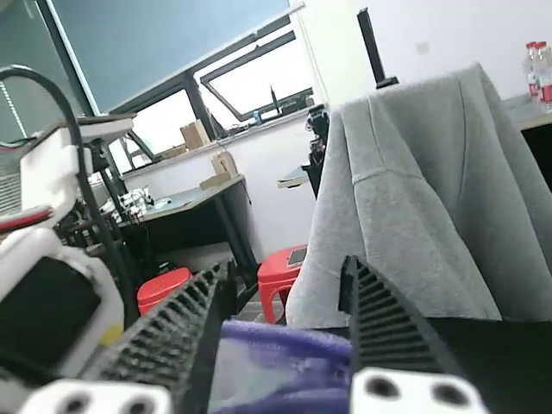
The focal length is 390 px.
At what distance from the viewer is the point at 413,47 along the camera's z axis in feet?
5.665

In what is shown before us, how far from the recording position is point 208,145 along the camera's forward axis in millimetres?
2328

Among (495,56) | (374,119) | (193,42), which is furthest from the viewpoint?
(193,42)

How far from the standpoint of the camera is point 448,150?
42.9 centimetres

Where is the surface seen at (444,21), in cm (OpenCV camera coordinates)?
(72.8, -76.1, 165.0)

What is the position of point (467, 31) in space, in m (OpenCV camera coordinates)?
(0.810, -0.710, 1.624)

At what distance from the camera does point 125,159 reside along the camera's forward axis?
104.83 inches

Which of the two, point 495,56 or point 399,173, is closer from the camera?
point 399,173

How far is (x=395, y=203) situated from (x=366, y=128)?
8.3 centimetres

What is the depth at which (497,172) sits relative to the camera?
16.81 inches

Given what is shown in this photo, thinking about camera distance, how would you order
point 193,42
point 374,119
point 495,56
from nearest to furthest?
point 374,119, point 495,56, point 193,42

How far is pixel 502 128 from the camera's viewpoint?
44.1 centimetres

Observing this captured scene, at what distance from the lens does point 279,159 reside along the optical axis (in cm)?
221.5

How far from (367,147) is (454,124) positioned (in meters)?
0.102

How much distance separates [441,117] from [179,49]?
6.948ft

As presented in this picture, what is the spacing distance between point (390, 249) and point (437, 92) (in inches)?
6.82

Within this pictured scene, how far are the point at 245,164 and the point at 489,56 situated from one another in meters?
1.317

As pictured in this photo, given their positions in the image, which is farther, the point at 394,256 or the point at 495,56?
the point at 495,56

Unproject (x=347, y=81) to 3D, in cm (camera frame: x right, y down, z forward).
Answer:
(37.4, -60.0, 193.4)

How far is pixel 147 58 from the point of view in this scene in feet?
7.732

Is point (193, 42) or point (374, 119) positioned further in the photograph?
point (193, 42)

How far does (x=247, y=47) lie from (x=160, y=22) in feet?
1.859

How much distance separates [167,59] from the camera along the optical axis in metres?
2.306
